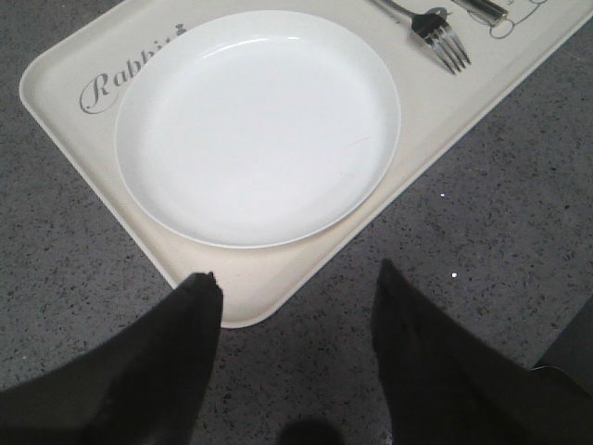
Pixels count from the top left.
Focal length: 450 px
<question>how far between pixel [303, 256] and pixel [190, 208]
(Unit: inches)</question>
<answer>My estimate is 3.1 inches.</answer>
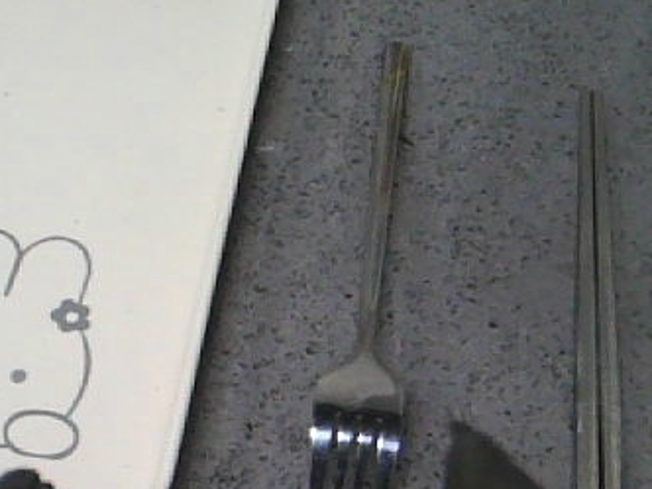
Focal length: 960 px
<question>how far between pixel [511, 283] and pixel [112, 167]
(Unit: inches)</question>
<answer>My estimate is 5.2 inches.</answer>
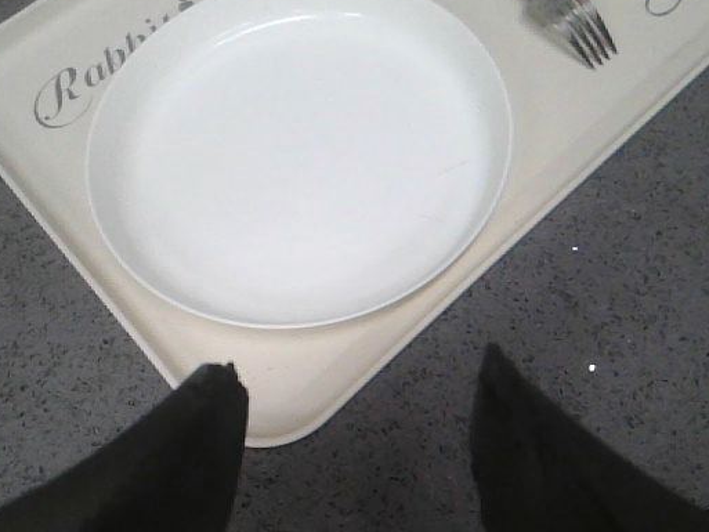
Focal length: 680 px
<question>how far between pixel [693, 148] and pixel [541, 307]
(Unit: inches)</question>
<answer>My estimate is 4.0 inches.</answer>
